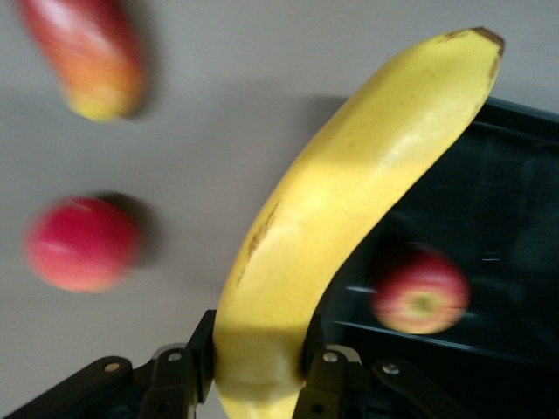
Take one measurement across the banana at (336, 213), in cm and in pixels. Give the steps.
Actual size ≈ 14.8 cm
Edge pixels: (221, 401), (448, 32)
Size in the image = sqrt((448 - 221)^2 + (401 - 32)^2) = 433 px
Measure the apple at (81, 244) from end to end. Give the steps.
Actual size ≈ 7.8 cm
Edge pixels: (57, 286), (106, 202)
Size in the image = sqrt((106 - 57)^2 + (286 - 202)^2) = 97 px
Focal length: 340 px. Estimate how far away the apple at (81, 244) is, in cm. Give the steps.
Distance from the camera = focal length * actual size / size in the image = 340 * 7.8 / 97 = 27.3 cm
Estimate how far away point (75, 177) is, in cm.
30.8
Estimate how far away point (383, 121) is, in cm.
9.7
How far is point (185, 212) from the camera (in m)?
0.32
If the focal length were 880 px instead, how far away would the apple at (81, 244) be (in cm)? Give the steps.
Distance from the camera = focal length * actual size / size in the image = 880 * 7.8 / 97 = 70.8 cm
